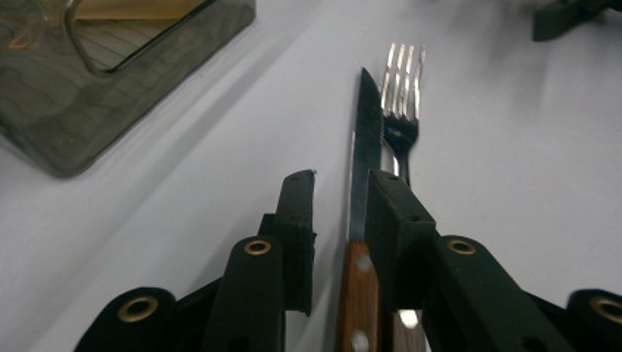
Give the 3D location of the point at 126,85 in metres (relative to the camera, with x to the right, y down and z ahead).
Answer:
(-0.080, -0.039, 0.137)

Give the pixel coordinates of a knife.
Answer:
(364, 169)

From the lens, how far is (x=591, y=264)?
5.59 inches

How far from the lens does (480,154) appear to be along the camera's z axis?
0.17 metres

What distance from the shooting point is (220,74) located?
0.18 metres

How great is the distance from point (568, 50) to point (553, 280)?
0.599 feet

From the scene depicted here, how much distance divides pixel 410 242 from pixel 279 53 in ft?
0.51

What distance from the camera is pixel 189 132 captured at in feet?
0.51

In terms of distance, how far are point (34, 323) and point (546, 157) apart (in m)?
0.24

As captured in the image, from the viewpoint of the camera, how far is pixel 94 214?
0.425ft

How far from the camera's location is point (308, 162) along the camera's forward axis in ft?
0.50

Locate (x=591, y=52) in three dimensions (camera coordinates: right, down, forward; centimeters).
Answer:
(20.4, -9.0, 23.0)

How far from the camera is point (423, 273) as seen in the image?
73mm

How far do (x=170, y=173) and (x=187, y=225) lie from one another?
27 millimetres

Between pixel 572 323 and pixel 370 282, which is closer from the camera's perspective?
pixel 572 323

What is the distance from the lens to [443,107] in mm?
183

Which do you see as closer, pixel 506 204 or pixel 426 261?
pixel 426 261

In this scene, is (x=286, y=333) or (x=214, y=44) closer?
(x=286, y=333)
